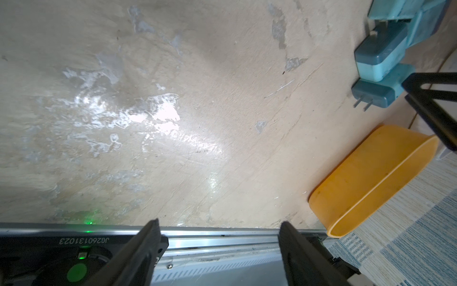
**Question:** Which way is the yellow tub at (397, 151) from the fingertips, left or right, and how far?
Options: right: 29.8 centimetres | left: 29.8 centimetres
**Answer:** right: 29.8 centimetres

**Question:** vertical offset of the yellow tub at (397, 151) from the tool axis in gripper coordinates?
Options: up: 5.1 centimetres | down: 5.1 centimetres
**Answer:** down: 5.1 centimetres

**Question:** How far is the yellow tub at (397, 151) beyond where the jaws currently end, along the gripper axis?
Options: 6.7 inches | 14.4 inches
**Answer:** 6.7 inches

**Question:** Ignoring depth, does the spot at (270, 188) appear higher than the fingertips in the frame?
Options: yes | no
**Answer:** yes

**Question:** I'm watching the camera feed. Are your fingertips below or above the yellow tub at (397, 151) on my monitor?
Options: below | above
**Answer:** below

